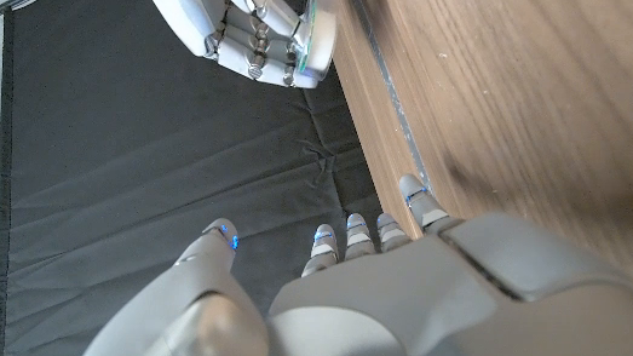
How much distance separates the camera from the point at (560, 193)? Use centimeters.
about 11.6 cm
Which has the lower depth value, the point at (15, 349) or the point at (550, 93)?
the point at (550, 93)
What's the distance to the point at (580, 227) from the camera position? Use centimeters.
about 11.0 cm
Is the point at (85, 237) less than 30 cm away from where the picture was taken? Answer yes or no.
no
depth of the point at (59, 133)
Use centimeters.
about 67.4 cm
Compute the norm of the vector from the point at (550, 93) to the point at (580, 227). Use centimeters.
about 5.1 cm
